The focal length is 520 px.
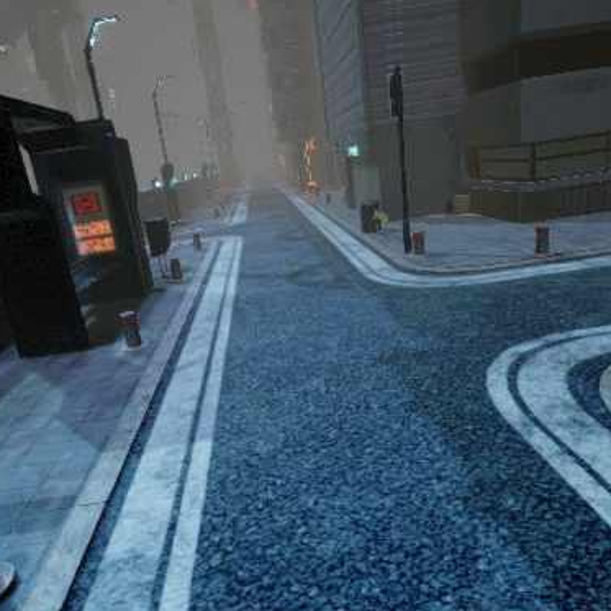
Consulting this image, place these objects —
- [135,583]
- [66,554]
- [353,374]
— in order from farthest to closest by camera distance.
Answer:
[353,374]
[66,554]
[135,583]

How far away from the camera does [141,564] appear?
3506 millimetres

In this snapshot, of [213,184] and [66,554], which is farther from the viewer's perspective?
[213,184]

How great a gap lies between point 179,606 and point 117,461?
2.06 meters

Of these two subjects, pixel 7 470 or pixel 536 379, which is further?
pixel 536 379

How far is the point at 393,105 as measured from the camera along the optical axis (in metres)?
11.9

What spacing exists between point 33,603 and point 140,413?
8.88 feet

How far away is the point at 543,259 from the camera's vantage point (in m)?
10.5

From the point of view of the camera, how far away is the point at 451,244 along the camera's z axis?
12.9 metres

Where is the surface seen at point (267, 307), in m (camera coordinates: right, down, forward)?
(-0.73, 0.06, 9.68)

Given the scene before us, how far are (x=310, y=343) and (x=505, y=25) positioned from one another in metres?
11.2

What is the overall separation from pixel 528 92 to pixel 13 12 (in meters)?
52.3

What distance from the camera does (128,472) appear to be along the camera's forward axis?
15.5ft

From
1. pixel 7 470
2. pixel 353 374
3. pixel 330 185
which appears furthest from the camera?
pixel 330 185

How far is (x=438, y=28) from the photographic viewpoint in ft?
55.3

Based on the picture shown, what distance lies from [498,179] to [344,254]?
601 cm

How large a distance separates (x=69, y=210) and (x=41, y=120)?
3376 millimetres

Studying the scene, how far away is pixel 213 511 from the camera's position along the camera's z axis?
4.00 metres

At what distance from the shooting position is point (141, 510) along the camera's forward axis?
4.11 m

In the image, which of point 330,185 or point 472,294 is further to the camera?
point 330,185

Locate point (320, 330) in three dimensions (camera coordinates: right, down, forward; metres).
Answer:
(0.20, 0.40, 8.04)

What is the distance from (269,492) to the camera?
4176 mm

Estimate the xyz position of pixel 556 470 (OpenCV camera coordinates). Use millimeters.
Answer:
(1910, 1287, 4091)
